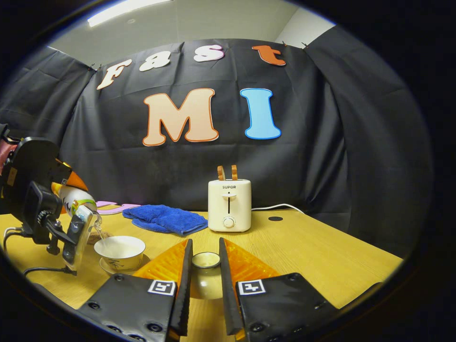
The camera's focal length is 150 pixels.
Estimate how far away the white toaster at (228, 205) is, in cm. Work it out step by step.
Actual size ≈ 12.4 cm
Edges: (208, 205), (251, 205)
Size in pixels = 251 - 208 = 43 px
Distance from the camera = focal length * actual size / size in pixels = 150 * 12.4 / 43 = 43.3 cm
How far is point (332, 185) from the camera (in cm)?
57.7
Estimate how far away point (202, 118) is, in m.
0.681
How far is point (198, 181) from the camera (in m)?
0.731
